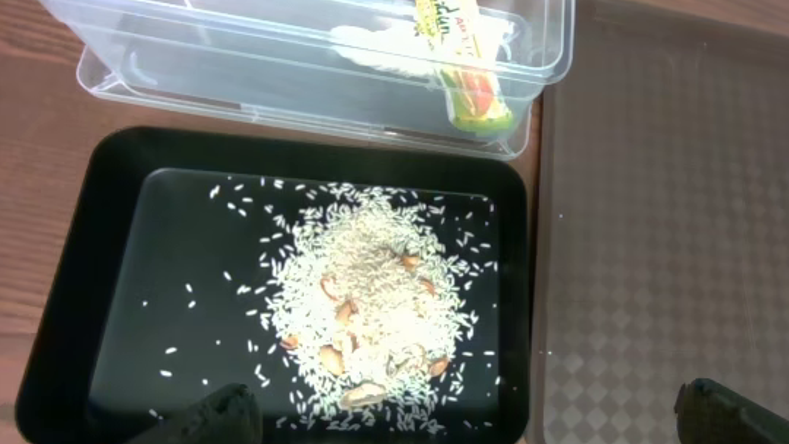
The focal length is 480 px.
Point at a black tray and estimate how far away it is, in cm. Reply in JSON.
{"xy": [158, 237], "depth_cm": 30.9}
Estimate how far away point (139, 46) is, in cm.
28.9
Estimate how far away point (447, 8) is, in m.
0.334
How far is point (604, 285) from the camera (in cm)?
35.0
